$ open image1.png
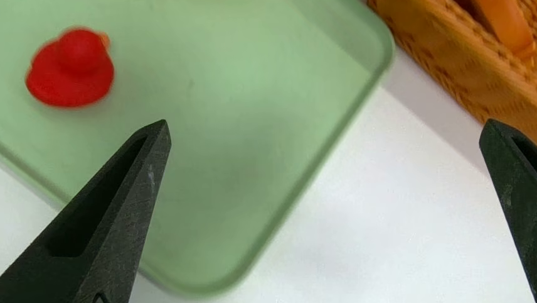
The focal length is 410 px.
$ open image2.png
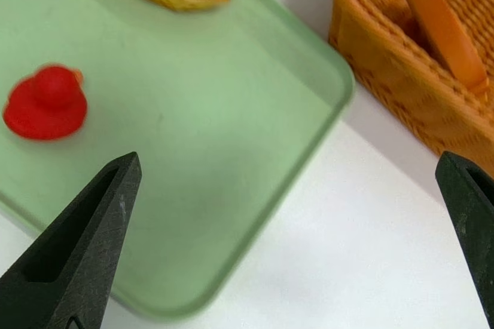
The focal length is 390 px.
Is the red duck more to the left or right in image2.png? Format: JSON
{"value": "left"}

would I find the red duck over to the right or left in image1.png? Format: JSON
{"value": "left"}

